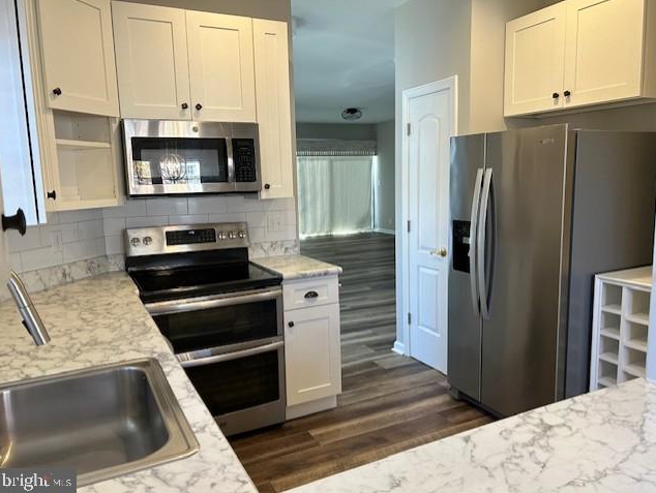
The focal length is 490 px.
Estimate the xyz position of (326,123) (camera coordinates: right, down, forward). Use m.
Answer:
(-0.04, -2.76, 10.99)

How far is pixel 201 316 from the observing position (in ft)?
8.15

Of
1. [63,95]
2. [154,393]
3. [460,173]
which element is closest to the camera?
[154,393]

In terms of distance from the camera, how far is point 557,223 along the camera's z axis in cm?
239

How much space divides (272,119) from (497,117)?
1474mm

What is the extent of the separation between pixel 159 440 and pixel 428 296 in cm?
270

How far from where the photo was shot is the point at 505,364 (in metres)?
2.73

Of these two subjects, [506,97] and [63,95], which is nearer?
[63,95]

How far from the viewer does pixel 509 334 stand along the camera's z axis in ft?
8.80

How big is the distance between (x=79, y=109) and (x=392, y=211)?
9.36 metres

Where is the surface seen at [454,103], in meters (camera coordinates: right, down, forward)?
(0.83, -0.94, 3.21)

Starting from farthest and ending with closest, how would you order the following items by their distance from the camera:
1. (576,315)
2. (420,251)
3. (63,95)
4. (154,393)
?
(420,251)
(576,315)
(63,95)
(154,393)

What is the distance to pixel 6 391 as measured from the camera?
4.10 feet

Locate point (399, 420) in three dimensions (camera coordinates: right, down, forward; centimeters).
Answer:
(43, 103, 292)

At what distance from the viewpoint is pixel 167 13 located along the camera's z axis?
2.55 metres

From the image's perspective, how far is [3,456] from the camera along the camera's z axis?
1226 millimetres

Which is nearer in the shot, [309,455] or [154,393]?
[154,393]

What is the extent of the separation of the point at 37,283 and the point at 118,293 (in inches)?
16.9

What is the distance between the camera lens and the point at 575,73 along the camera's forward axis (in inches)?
108

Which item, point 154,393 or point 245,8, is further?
point 245,8

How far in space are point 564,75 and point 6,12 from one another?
2.70 metres

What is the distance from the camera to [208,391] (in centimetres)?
255

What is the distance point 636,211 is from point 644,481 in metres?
2.16
